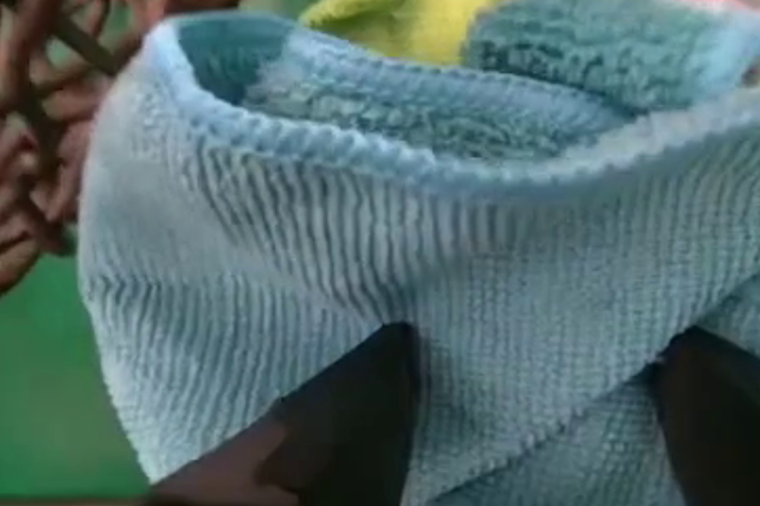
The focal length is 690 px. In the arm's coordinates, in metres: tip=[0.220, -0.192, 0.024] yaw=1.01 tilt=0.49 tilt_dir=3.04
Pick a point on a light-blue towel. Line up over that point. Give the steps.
Light-blue towel: pixel (509, 271)
Spot straight below the gripper: (529, 369)
Offset right in the picture ≈ 0.000 m
Offset up in the picture ≈ 0.014 m
Picture right, in the arm's axes = (cos(yaw), sin(yaw)) = (cos(1.01), sin(1.01)) = (0.532, 0.847)
Picture up, in the arm's axes = (-sin(yaw), cos(yaw)) = (-0.847, 0.532)
Move = offset right × picture right + offset up × picture up = 0.000 × (0.532, 0.847) + 0.014 × (-0.847, 0.532) = (-0.012, 0.007) m
Target = tip + move = (0.220, -0.192) + (-0.012, 0.007) = (0.208, -0.185) m
Length of the move = √((-0.012)² + 0.007²) = 0.014 m
Lined up before the move (within 0.02 m)? 0.014 < 0.02, so yes
